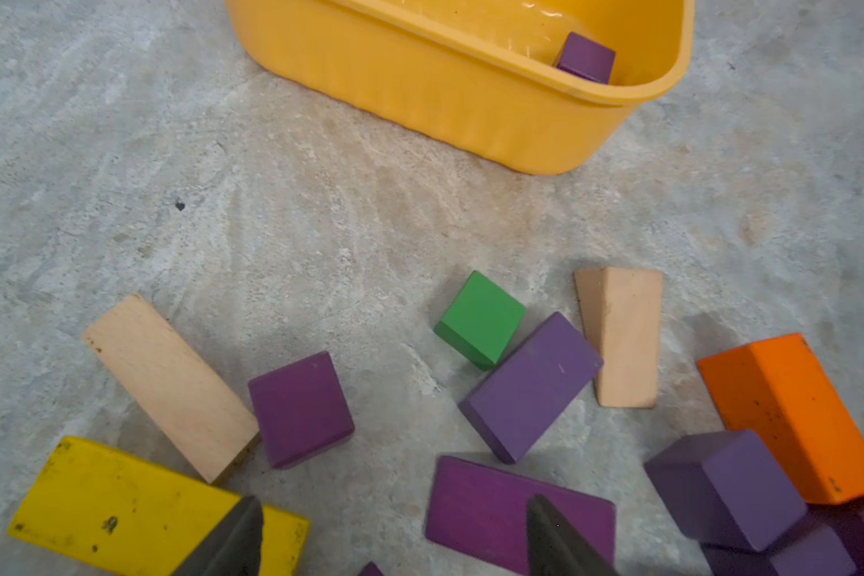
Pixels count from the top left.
1. Going by the photo, to move the purple bar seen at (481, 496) to where the yellow block seen at (114, 510) is, would you go right or left?
Left.
2. how far and which way, in camera directions (left/right, up/down, forward/back), is the yellow block seen at (114, 510) from the green cube seen at (478, 325)?
12.7 centimeters left / 5.3 centimeters down / 4.0 centimeters back.
3. With an aperture of 1 centimeter, is the gripper wide enough for the green cube seen at (478, 325)? True or false?
False.
4. In the image, should the purple bar move up or down to reach the green cube seen at (478, 325)?
Up.
